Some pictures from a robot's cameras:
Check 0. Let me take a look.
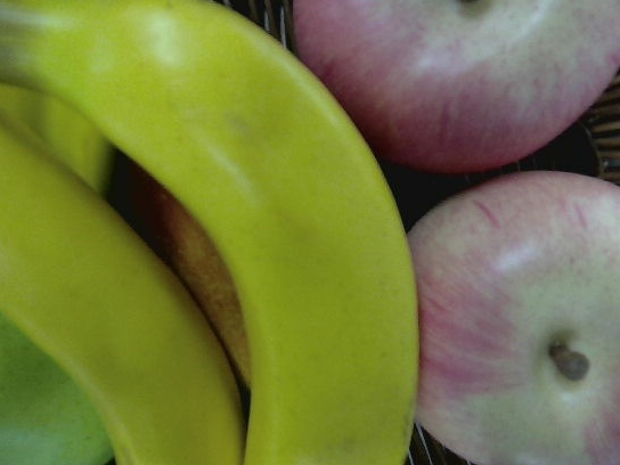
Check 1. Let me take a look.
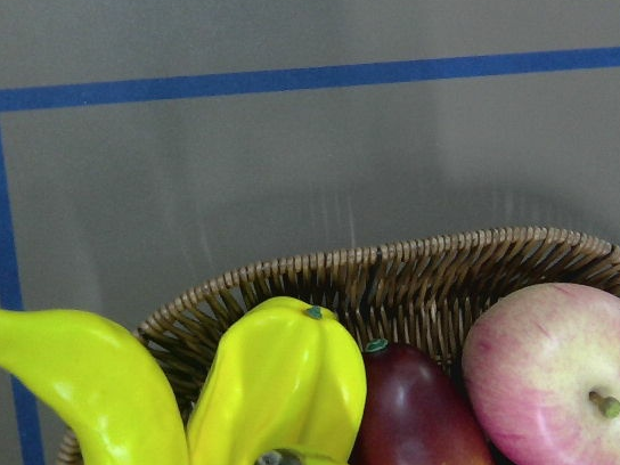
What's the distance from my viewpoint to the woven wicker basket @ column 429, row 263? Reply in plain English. It's 24.1 cm away.
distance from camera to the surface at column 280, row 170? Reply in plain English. Looks like 25.8 cm.
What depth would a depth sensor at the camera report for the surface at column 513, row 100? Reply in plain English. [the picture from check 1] Roughly 27.3 cm from the viewpoint.
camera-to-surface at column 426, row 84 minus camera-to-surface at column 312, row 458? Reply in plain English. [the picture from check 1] 11.0 cm more distance.
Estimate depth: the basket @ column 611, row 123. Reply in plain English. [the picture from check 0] The camera is 17.8 cm from the basket @ column 611, row 123.
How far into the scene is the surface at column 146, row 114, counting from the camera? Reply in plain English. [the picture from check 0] The camera is 9.6 cm from the surface at column 146, row 114.
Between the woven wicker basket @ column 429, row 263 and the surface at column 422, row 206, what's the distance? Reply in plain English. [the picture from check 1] Estimated: 3.9 cm.
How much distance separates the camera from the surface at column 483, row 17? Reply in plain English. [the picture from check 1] Close to 26.8 cm.
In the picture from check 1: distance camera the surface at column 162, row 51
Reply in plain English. 24.6 cm or so.
